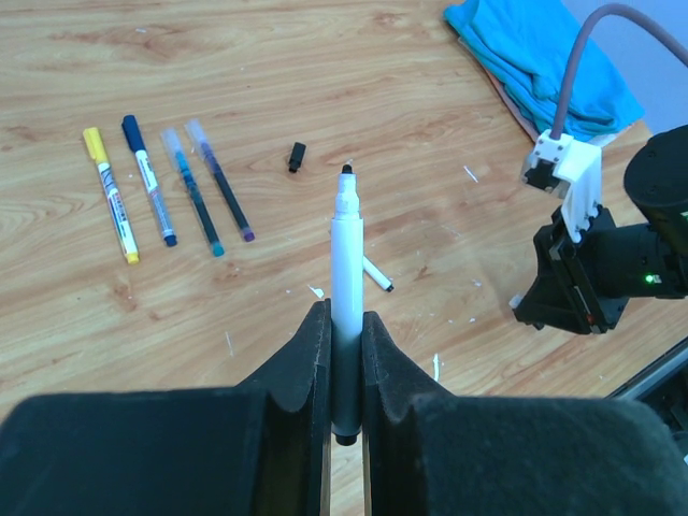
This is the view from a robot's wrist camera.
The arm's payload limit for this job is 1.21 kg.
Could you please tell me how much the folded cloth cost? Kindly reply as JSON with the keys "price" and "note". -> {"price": null, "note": "The price of the cloth can't be told from the photo."}
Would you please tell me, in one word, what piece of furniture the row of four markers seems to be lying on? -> Table
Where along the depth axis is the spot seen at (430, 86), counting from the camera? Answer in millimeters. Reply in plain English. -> Somewhere near 556 millimetres.
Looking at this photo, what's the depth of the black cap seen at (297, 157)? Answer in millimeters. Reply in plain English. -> 440 millimetres or so.
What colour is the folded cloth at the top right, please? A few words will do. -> Bright turquoise blue
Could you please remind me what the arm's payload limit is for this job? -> The arm's payload limit for this job is 1.21 kg.
